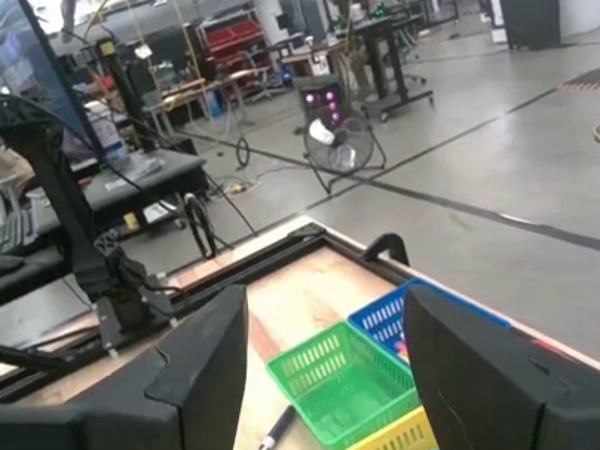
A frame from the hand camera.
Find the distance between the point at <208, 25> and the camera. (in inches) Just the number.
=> 190.2
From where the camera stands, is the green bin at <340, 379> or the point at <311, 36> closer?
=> green bin at <340, 379>
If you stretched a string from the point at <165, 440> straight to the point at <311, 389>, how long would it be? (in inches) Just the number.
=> 21.2
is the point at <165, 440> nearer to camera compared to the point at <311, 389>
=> yes
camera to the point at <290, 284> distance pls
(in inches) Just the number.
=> 32.2
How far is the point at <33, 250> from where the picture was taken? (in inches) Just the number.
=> 45.4
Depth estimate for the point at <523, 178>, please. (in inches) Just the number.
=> 113.2
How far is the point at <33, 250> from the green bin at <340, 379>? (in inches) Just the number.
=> 36.3
